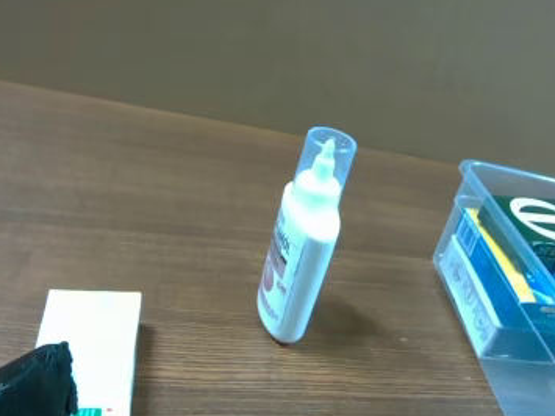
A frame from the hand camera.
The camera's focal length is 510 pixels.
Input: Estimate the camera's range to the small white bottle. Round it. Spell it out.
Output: Twenty-nine centimetres
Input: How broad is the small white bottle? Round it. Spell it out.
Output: Four centimetres
